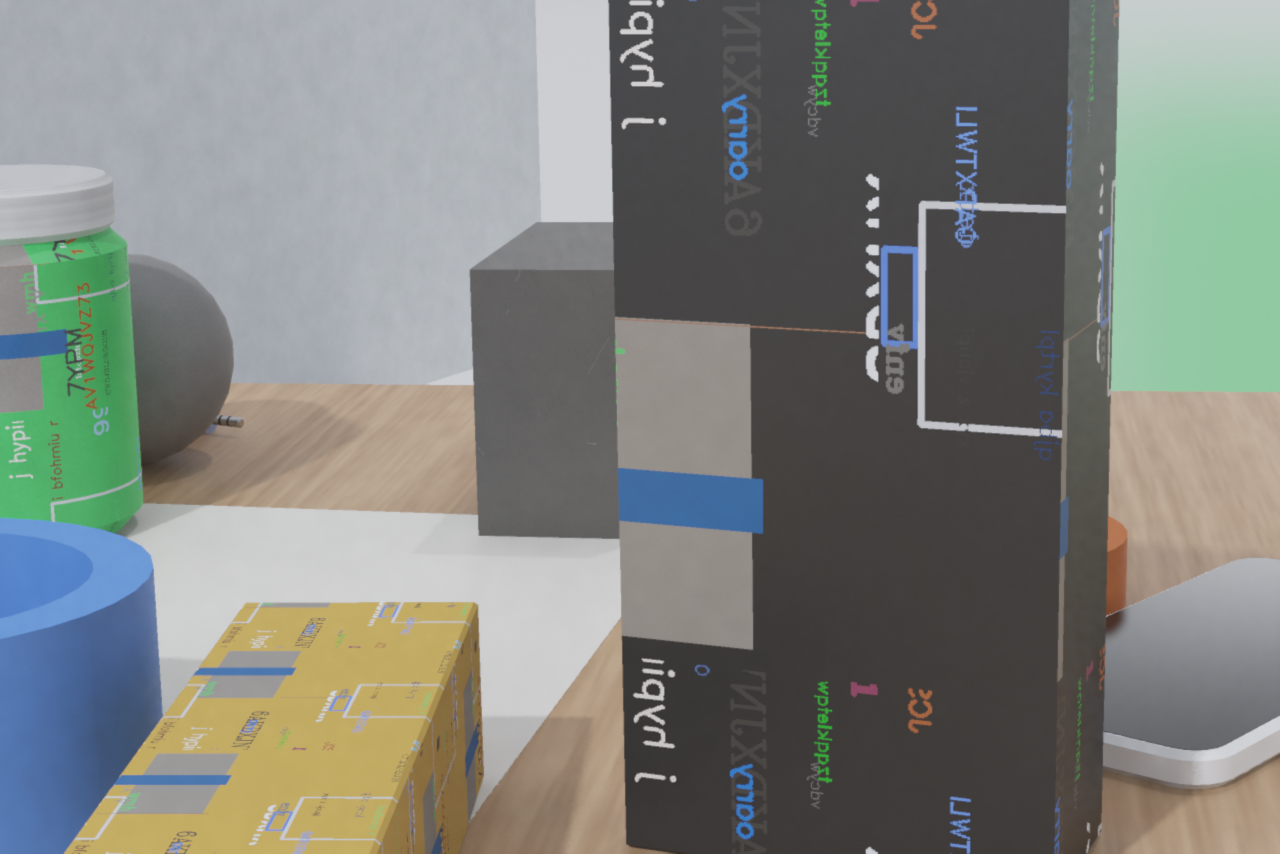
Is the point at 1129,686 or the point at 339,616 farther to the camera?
the point at 1129,686

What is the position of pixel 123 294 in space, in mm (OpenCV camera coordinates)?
(-144, -37, 707)

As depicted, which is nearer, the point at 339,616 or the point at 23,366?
the point at 339,616

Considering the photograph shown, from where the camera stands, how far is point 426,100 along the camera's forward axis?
552.7 cm

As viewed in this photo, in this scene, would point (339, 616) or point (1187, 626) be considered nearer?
point (339, 616)

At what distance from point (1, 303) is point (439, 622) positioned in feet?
0.766

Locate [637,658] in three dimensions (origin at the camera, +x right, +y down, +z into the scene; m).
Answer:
(0.000, 0.043, 0.473)

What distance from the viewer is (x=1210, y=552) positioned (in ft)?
2.229

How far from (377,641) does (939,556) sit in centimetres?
11.2

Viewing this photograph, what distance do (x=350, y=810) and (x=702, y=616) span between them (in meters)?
0.092

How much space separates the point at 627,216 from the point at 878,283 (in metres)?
0.048

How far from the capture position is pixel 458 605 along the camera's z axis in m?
0.509

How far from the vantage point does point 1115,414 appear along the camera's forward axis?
0.850 m

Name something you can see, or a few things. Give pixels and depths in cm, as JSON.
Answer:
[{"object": "block", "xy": [546, 384], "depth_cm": 69.7}]

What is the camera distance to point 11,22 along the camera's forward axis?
442.2 centimetres

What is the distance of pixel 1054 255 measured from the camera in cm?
42.6

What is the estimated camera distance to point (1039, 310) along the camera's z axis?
42.9 centimetres

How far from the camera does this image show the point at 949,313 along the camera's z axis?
1.429 ft
